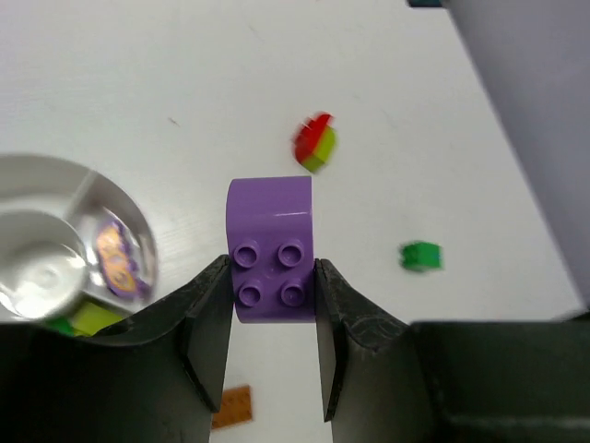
<question>From the camera's view, a person staring at the green cube at <420, 256> hears 'look at the purple brick at <269, 226>'. Which way do they turn, right or left?
[1] left [2] right</question>
<answer>1</answer>
<question>Comparing closeness to the camera, which of these claims is accurate: the green cube at <420, 256> is nearer or the purple brick at <269, 226> is nearer?
[1] the purple brick is nearer [2] the green cube is nearer</question>
<answer>1</answer>
<question>If a sheet were pulled sideways across the picture so it covered the green cube at <420, 256> before the purple brick at <269, 226>, which side would it come from, left or right?
[1] right [2] left</question>
<answer>1</answer>
<question>If a point cloud filter discards everything beyond a cutoff distance, which of the purple brick at <269, 226> or the green cube at <420, 256> could survive while the other is cut?
[1] the green cube [2] the purple brick</question>
<answer>2</answer>
